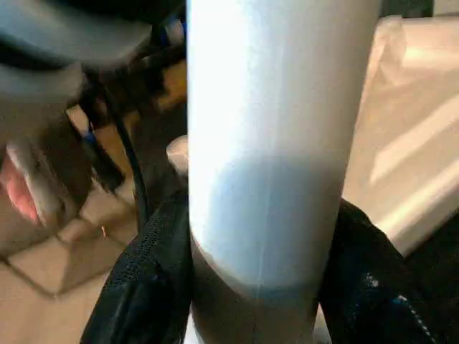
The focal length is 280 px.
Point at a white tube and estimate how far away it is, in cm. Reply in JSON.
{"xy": [277, 66], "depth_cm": 5.1}
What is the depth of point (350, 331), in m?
0.067
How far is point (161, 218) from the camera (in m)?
0.077
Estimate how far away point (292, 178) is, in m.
0.060
